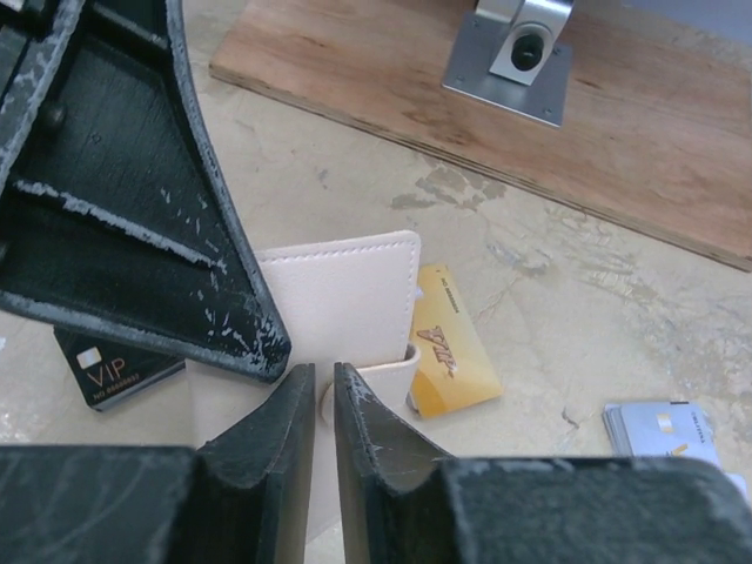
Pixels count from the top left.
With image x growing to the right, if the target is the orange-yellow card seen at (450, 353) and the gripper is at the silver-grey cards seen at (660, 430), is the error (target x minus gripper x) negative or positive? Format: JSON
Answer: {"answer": "negative"}
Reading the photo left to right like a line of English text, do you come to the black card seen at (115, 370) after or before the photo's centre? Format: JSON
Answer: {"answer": "before"}
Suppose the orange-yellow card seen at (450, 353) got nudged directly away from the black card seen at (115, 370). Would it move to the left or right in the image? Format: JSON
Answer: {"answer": "right"}
